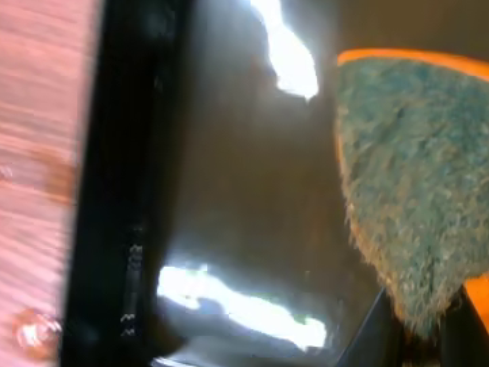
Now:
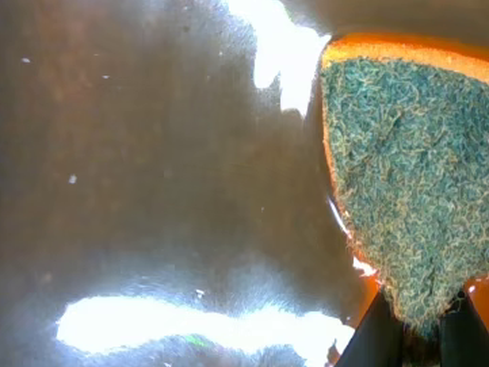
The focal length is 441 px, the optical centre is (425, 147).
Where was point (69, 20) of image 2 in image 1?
[257, 48]
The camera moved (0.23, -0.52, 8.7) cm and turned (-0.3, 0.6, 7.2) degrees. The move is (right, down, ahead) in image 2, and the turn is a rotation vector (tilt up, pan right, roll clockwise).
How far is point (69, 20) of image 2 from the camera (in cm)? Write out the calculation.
Match in image 1: (257, 48)
Lens distortion: too large to triangulate
Depth by eye: about 9.7 cm
